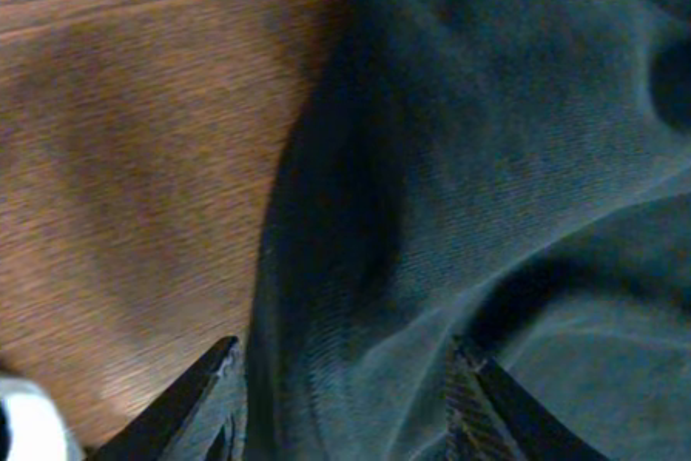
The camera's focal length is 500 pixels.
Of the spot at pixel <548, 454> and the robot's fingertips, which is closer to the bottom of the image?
the spot at pixel <548, 454>

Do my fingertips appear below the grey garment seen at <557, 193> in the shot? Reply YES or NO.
YES

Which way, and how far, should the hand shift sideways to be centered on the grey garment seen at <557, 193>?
2.5 inches right

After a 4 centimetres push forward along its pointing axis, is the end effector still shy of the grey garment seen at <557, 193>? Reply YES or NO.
YES

